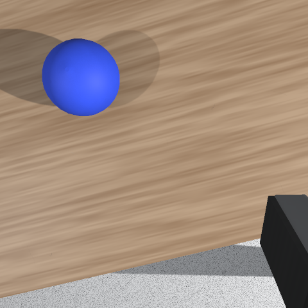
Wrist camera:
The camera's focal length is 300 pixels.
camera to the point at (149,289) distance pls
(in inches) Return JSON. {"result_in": 40.2}
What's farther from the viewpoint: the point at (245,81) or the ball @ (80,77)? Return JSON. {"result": "point at (245,81)"}
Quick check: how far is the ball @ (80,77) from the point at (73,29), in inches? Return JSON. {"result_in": 3.7}
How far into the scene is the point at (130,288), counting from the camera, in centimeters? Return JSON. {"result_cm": 102.9}
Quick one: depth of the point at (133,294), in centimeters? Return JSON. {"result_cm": 102.9}
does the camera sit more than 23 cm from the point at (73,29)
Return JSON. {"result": true}
